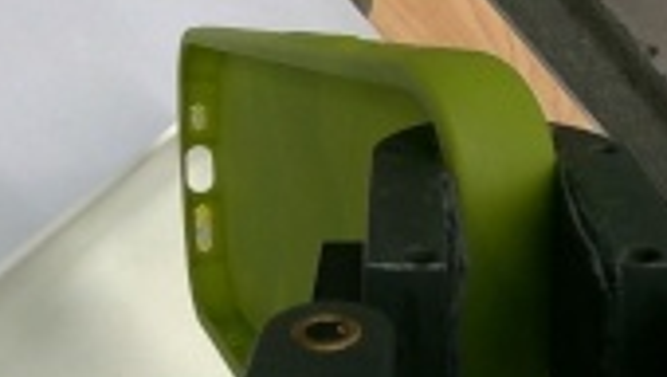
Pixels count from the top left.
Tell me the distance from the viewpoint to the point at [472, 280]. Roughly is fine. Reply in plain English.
9 centimeters from the camera.
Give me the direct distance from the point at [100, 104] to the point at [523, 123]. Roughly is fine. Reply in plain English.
29 centimeters or so.
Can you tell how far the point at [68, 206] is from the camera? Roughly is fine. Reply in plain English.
Somewhere near 34 centimeters.
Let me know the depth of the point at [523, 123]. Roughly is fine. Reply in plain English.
I'd estimate 9 centimeters.
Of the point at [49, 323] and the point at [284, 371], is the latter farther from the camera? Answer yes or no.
No
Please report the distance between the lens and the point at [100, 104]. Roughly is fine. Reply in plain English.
It's 35 centimeters away.
